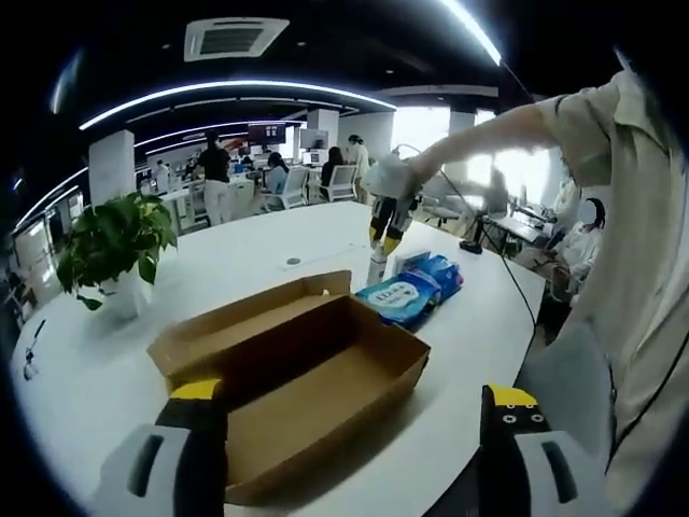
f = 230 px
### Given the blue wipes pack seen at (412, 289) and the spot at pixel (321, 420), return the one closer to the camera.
the spot at pixel (321, 420)

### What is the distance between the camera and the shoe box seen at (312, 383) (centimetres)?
approx. 30.1 cm

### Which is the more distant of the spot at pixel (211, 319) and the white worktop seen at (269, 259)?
the white worktop seen at (269, 259)

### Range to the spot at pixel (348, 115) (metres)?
approx. 5.100 m

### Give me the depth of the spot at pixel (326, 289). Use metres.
approx. 0.406 m

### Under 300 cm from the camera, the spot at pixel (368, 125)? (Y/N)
N

